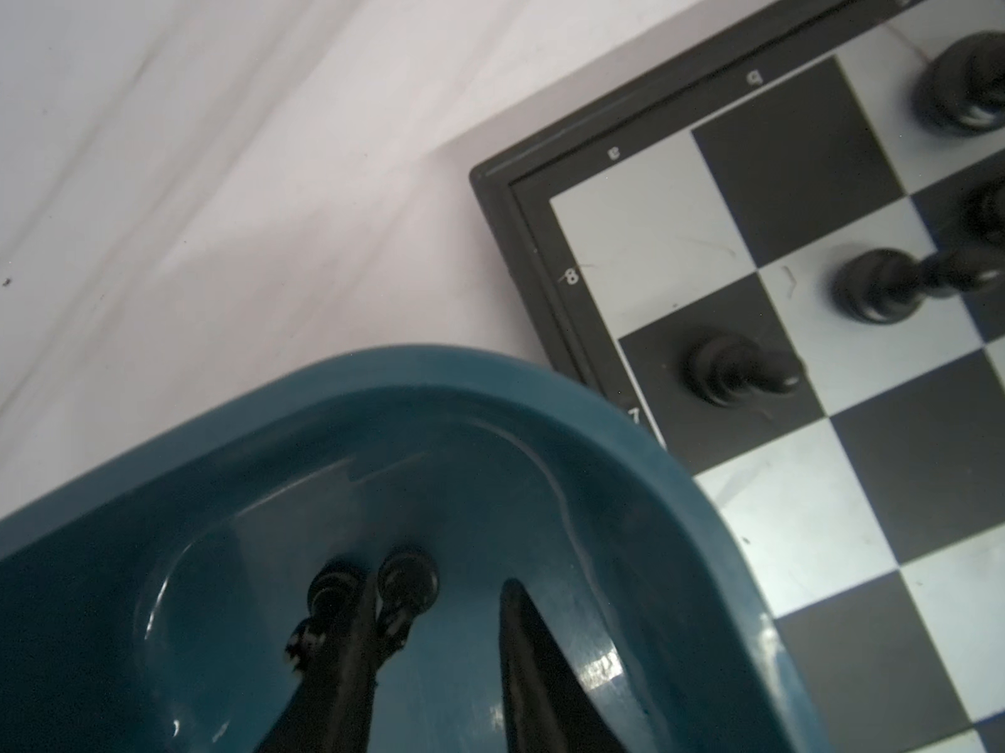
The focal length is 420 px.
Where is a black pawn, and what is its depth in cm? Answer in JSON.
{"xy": [733, 369], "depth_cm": 9.0}
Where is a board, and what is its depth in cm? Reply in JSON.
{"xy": [679, 215], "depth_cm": 10.1}
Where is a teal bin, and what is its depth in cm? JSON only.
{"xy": [97, 629], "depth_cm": 11.6}
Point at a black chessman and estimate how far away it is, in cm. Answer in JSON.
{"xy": [884, 283], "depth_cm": 8.8}
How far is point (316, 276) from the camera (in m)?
0.131
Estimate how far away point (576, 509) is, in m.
0.114
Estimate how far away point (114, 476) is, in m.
0.066
